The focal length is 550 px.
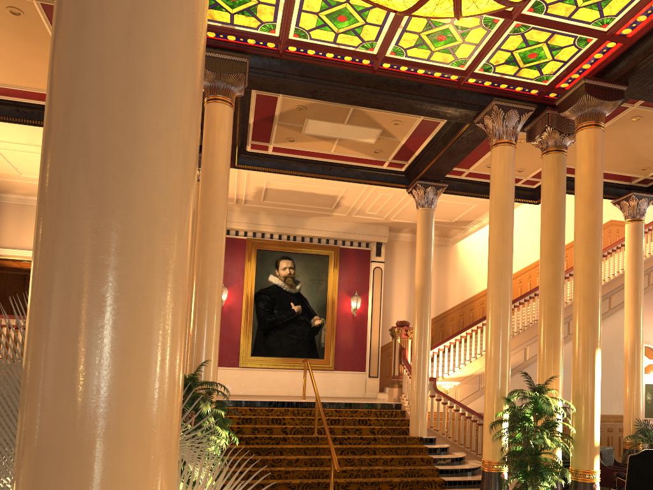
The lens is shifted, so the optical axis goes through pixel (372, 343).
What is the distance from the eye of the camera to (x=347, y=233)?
1519 centimetres

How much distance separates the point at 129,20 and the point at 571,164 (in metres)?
10.7

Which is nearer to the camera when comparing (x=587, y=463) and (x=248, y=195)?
(x=587, y=463)

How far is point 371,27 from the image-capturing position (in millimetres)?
6662

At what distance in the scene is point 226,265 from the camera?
48.2 ft

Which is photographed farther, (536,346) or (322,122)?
(536,346)

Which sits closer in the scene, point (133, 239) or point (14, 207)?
point (133, 239)

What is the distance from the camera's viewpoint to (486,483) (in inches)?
297

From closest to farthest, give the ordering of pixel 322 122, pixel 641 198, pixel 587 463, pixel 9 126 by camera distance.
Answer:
pixel 587 463 → pixel 322 122 → pixel 9 126 → pixel 641 198

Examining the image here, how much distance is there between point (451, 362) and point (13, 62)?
927cm

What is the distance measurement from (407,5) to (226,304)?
10163mm

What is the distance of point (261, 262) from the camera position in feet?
48.9

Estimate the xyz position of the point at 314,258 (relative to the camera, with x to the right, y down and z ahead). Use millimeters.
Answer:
(-1561, -2361, 15271)

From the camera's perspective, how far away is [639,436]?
34.7ft

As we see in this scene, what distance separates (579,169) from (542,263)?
1369 millimetres

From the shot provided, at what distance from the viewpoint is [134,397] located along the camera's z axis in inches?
47.9

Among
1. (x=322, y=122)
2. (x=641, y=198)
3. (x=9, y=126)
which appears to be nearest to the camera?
(x=322, y=122)

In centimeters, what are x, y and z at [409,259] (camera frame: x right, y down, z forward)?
(112, -246, 1625)

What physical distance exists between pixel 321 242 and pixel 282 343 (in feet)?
9.90

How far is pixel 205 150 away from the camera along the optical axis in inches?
269

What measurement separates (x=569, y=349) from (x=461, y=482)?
530 centimetres

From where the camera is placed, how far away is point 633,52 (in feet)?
22.6

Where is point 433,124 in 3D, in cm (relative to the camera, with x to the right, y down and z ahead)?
(99, -361, 914)
